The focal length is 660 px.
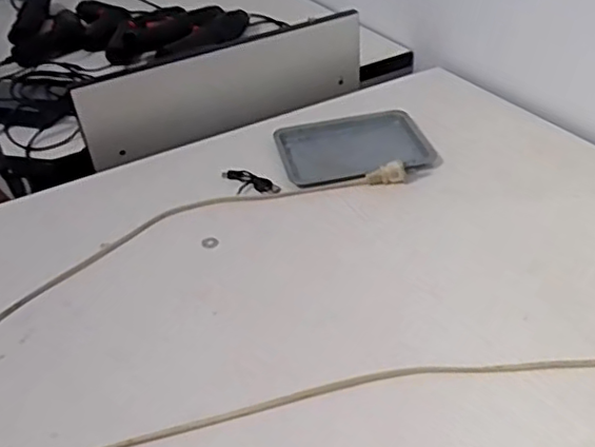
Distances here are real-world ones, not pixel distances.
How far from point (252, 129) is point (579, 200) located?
0.381 meters

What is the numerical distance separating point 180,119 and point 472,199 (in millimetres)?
394

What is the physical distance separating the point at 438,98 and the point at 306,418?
0.489 metres

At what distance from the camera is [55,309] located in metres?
0.600

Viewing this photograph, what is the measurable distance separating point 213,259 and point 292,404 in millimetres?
204

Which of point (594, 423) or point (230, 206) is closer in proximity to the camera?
point (594, 423)

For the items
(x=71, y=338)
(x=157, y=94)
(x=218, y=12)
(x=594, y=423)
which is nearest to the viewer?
(x=594, y=423)

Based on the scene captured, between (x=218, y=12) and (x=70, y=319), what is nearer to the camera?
(x=70, y=319)

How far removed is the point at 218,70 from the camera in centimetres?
85.1

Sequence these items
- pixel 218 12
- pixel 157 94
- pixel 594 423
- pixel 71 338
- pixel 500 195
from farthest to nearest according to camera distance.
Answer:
pixel 218 12, pixel 157 94, pixel 500 195, pixel 71 338, pixel 594 423

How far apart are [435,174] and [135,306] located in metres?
0.341

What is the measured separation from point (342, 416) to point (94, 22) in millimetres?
908

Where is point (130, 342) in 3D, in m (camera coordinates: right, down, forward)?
(-0.157, 0.111, 0.625)

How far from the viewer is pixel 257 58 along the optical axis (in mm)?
868

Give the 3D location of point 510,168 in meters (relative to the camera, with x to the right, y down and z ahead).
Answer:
(0.230, -0.060, 0.701)

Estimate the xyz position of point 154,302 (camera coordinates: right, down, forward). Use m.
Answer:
(-0.137, 0.075, 0.638)

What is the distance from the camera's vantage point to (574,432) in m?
0.440

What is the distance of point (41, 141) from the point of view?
2.759 feet

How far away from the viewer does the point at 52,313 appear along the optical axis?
600 mm

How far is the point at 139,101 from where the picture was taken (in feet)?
2.642

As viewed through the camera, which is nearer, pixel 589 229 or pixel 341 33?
pixel 589 229

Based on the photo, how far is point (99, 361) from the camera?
0.608 meters

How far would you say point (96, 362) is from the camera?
607 millimetres
